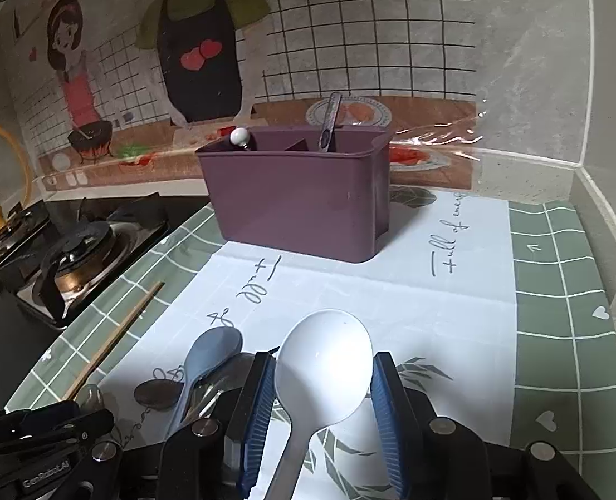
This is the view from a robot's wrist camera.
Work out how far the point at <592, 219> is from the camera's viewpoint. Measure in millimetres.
approximately 266 mm

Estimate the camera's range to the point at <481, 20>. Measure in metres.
approximately 0.290 m

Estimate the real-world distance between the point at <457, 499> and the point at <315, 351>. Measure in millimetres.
approximately 84 mm

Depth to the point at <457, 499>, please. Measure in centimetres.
approximately 4.9 cm

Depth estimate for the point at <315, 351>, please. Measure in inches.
approximately 5.0 in

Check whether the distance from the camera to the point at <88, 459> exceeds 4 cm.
yes

